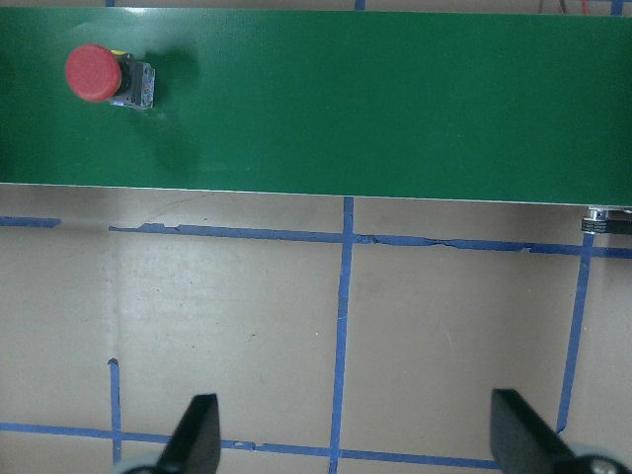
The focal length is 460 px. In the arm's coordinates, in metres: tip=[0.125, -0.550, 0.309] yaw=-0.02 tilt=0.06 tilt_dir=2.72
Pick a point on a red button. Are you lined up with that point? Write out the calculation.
Red button: pixel (94, 72)
Spot straight below the gripper: (349, 267)
Offset right in the image ~ -0.180 m
Offset up in the image ~ 0.166 m
Image right, in the arm's axes = (cos(yaw), sin(yaw)) = (cos(-0.02), sin(-0.02)) = (1.000, -0.020)
Image up, in the arm's axes = (-sin(yaw), cos(yaw)) = (0.020, 1.000)
Move = offset right * image right + offset up * image up = -0.180 * (1.000, -0.020) + 0.166 * (0.020, 1.000) = (-0.177, 0.170) m
New position = tip + move = (0.125, -0.550) + (-0.177, 0.170) = (-0.052, -0.380) m
Length of the move = sqrt((-0.177)**2 + 0.170**2) = 0.245 m
Lined up (within 0.02 m)? 0.245 >= 0.02, so no
